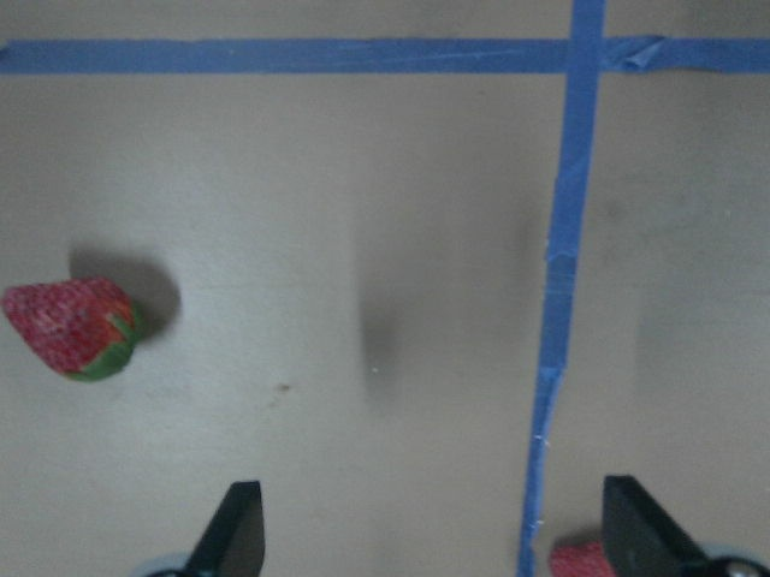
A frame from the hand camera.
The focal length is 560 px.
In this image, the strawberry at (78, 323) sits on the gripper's left.
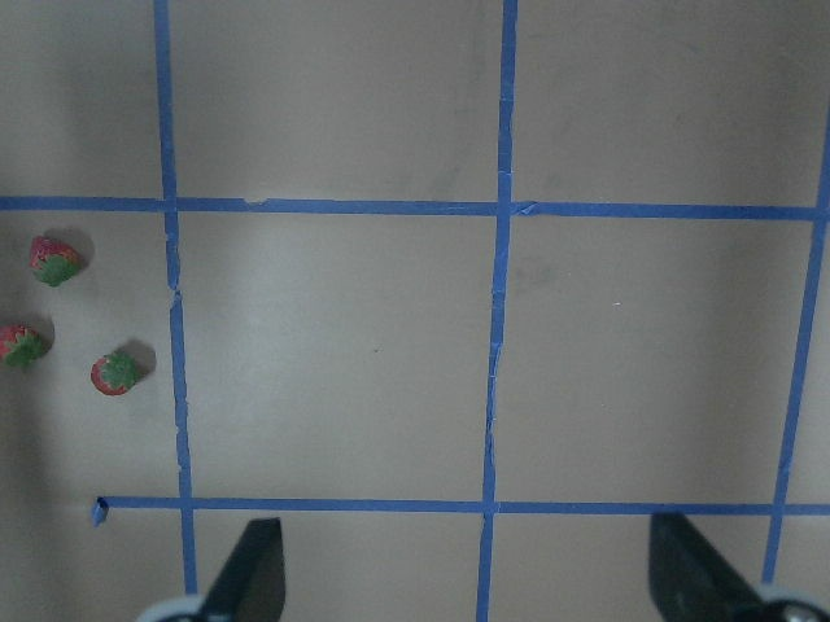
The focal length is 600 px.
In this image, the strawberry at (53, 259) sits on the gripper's left.
